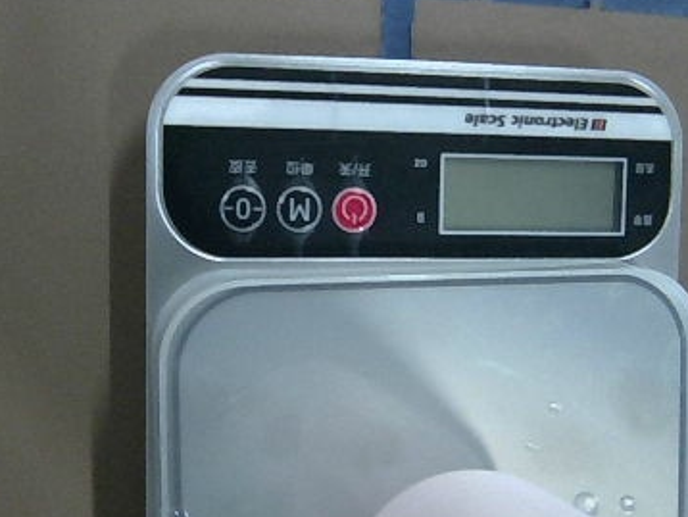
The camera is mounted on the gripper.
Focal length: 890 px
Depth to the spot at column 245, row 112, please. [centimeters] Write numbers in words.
Twenty-two centimetres
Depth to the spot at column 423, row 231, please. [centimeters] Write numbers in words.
Twenty-four centimetres
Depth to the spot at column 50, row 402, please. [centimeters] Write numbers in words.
Twenty-three centimetres
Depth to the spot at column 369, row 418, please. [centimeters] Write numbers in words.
Twenty-two centimetres
